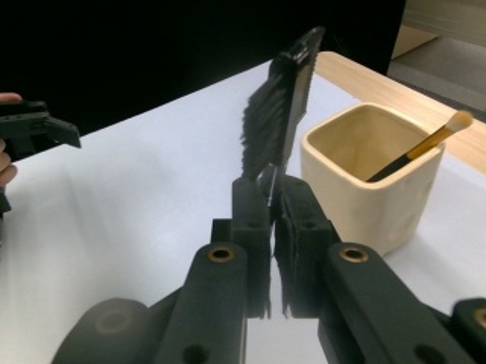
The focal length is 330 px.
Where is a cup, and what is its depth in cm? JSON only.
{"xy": [374, 210], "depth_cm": 22.8}
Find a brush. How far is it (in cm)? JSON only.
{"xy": [460, 120], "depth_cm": 20.6}
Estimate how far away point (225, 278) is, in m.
0.063
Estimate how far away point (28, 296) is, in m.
0.329
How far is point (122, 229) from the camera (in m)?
0.369
